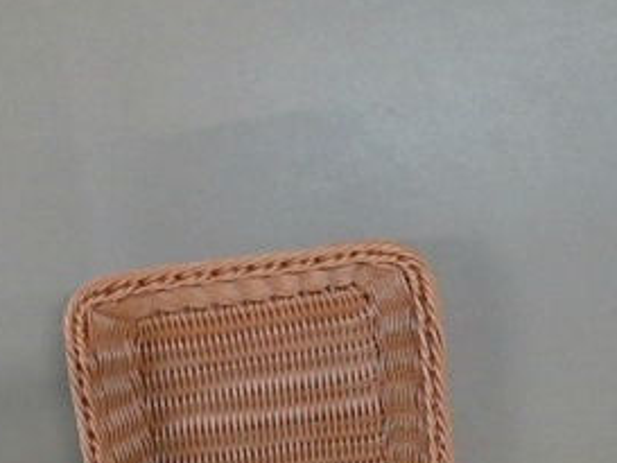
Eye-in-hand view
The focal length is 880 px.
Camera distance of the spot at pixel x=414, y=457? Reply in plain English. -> Depth: 0.590m.
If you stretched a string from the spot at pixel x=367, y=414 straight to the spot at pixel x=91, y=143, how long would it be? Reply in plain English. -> It comes to 0.274m.
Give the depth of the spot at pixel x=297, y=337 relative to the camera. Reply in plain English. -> It's roughly 0.621m from the lens.
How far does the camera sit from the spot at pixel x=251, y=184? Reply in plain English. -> Roughly 0.620m from the viewpoint.
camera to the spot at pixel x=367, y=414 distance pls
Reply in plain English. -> Depth: 0.622m.
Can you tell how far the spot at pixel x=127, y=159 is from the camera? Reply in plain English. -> I'd say 0.619m.
